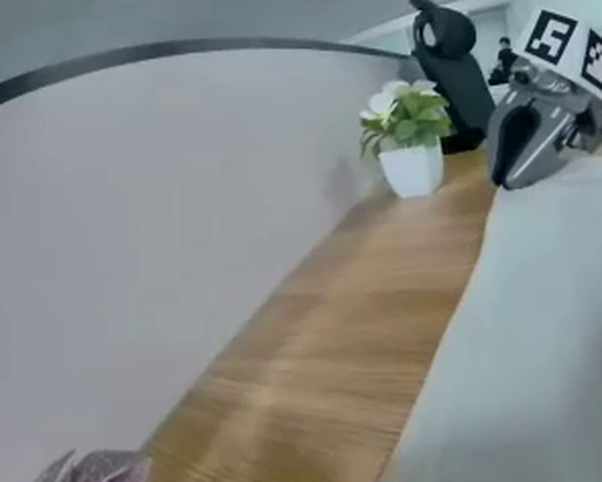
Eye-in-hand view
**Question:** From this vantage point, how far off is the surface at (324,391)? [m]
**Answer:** 0.16 meters

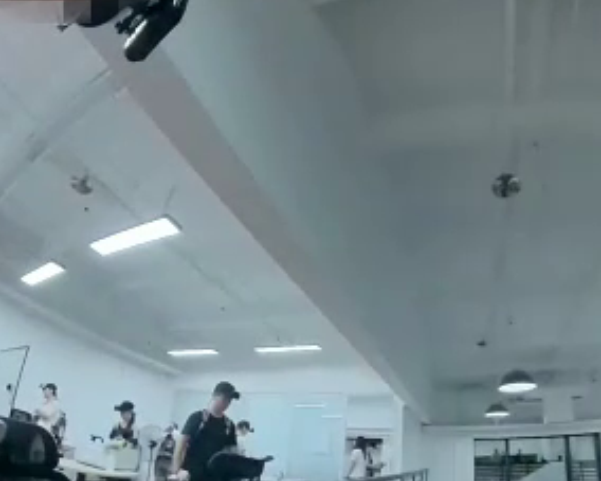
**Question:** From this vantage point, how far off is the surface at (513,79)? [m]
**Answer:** 1.98 meters

